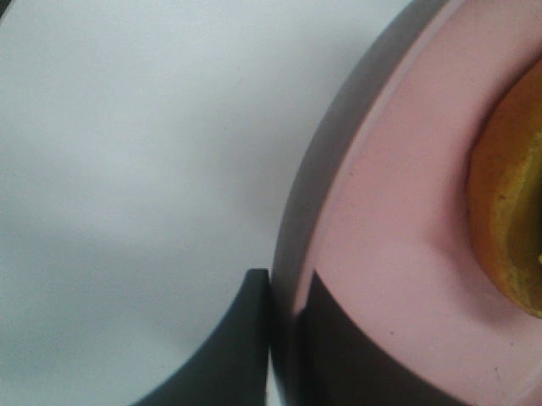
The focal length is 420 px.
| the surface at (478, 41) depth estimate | 119 mm. |
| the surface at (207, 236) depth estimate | 220 mm. |
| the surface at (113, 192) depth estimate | 190 mm. |
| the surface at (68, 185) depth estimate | 180 mm. |
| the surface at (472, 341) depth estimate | 156 mm. |
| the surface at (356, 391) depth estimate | 63 mm. |
